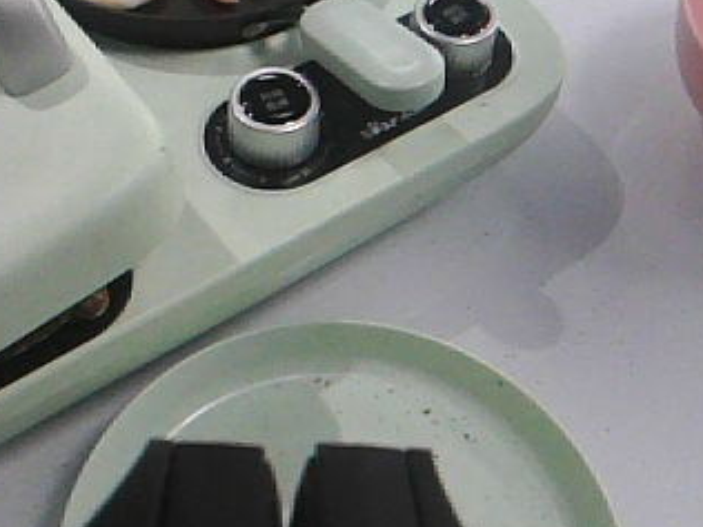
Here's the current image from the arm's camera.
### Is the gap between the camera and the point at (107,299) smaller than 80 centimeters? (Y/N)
Y.

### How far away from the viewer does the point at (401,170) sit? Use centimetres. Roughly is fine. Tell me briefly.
Relative to the camera, the point at (401,170) sits at a depth of 40 centimeters.

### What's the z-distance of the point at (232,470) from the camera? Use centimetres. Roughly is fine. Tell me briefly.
The point at (232,470) lies at roughly 11 centimeters from the camera.

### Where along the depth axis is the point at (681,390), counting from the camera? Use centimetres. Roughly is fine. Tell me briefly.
Along the camera's viewing axis, the point at (681,390) is 43 centimeters out.

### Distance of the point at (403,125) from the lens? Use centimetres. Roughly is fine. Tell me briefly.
The distance between the lens and the point at (403,125) is 41 centimeters.

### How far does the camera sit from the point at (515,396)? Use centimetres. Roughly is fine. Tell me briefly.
The distance between the lens and the point at (515,396) is 40 centimeters.

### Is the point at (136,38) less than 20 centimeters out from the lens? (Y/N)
N.

